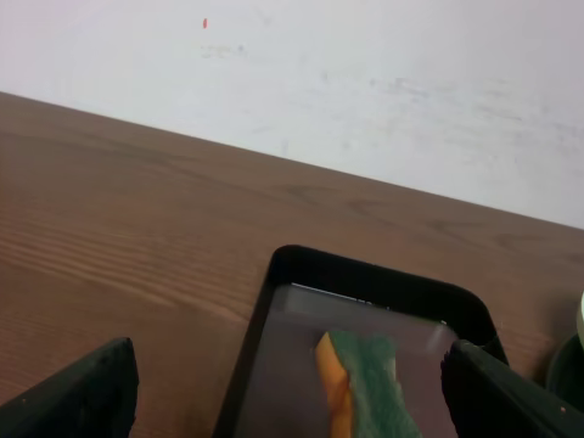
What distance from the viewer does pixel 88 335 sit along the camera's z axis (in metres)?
0.281

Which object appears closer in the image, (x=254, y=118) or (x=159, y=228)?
(x=159, y=228)

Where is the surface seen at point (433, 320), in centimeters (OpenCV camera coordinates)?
(13.1, 9.4, 36.4)

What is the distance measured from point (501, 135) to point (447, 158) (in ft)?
0.255

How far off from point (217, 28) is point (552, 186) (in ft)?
1.747

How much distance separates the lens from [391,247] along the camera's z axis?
45.8 cm

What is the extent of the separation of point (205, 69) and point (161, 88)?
7.2 cm

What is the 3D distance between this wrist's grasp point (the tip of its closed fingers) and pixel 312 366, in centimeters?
21.4

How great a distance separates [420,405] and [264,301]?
140mm

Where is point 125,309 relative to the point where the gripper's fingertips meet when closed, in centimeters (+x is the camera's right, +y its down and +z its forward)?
(-12.9, 3.7, 21.2)

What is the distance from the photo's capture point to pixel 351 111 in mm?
553

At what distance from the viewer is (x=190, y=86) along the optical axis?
55.7cm

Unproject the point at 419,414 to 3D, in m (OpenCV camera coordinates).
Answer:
(0.090, 0.138, 0.277)

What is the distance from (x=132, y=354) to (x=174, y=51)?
52.3 cm

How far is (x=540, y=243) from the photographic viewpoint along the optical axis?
0.545m

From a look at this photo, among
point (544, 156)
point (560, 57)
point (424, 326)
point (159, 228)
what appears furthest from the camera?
point (544, 156)

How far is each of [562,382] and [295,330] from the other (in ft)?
0.727

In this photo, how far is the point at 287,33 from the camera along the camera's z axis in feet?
1.663

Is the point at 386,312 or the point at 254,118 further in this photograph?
the point at 254,118

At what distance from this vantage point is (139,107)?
58.2 cm

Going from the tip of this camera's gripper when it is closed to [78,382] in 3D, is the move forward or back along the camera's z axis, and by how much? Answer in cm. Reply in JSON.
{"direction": "back", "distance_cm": 2.4}

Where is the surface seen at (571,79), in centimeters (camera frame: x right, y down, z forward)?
(36.0, -18.0, 50.6)

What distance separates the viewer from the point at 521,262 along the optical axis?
491 mm

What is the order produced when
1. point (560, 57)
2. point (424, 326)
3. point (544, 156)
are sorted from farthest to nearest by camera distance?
point (544, 156)
point (560, 57)
point (424, 326)

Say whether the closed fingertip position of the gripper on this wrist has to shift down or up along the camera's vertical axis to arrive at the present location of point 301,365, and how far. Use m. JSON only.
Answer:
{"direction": "down", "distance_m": 0.075}

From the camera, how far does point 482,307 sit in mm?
335
